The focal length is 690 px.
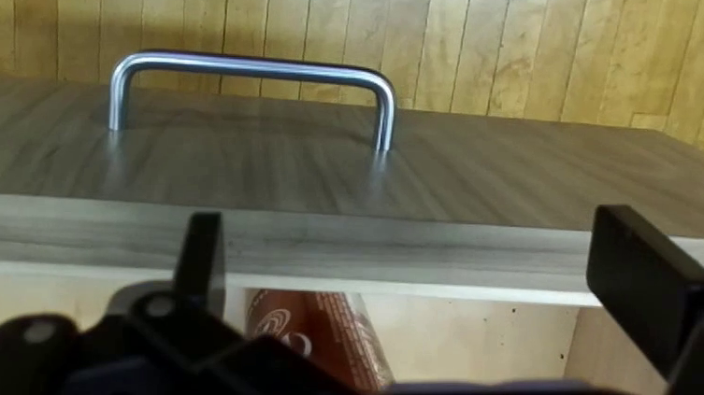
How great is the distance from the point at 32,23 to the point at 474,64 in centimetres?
65.7

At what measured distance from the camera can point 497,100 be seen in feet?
3.587

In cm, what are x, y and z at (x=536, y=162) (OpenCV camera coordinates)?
(7.3, -1.5, 28.4)

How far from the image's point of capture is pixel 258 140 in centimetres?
25.6

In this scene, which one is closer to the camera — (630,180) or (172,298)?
(172,298)

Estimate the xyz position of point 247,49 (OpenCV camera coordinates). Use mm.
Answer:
(-155, -218, 992)

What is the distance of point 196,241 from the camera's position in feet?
0.455

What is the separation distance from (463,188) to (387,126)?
0.150 ft

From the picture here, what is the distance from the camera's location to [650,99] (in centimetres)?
114.4

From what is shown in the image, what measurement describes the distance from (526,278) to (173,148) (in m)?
0.123

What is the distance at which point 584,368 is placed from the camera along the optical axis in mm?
339

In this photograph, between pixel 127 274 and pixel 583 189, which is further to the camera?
pixel 583 189

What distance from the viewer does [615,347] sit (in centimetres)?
31.2

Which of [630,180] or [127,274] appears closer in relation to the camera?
[127,274]

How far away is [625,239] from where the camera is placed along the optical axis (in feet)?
0.501

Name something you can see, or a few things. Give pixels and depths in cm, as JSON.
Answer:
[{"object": "metal handle", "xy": [252, 67], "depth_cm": 24.7}]

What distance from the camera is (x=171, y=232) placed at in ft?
0.609
